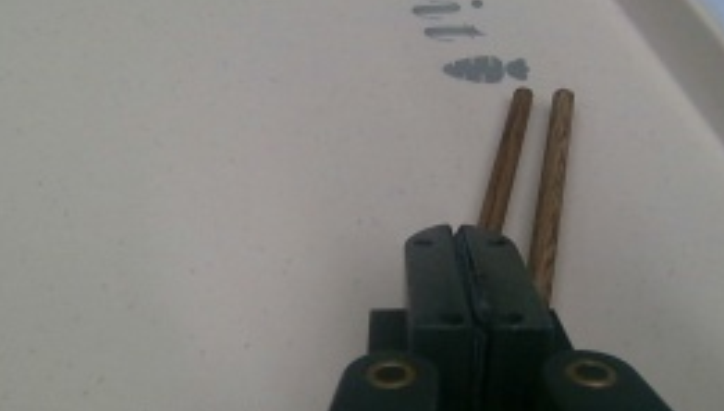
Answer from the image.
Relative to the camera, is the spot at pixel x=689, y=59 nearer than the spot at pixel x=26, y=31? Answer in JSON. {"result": true}
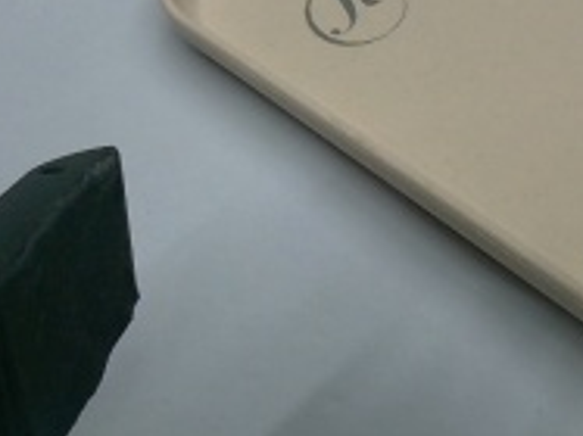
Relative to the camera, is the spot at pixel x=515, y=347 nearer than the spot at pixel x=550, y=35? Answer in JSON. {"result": true}
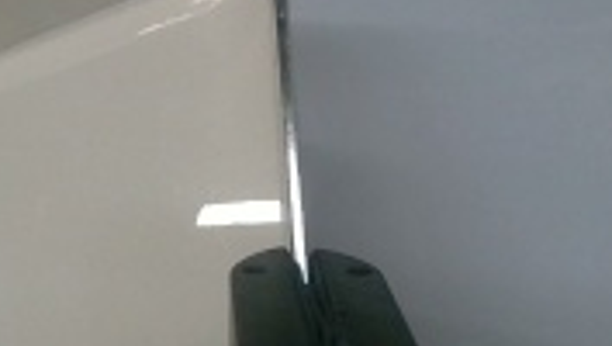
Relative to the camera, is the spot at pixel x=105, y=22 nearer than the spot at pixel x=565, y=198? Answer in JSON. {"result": false}
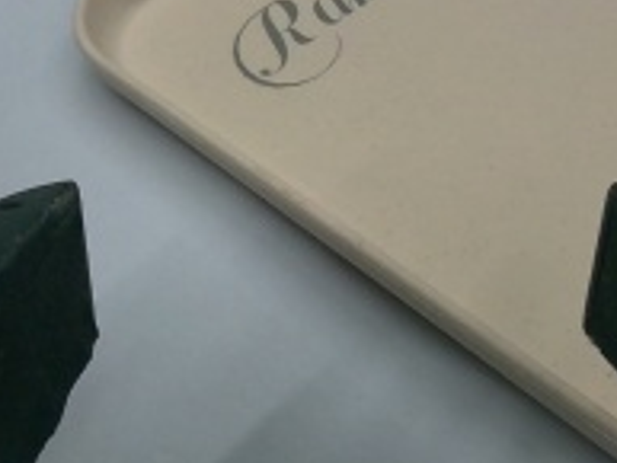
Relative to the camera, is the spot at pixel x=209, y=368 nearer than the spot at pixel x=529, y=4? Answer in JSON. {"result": true}
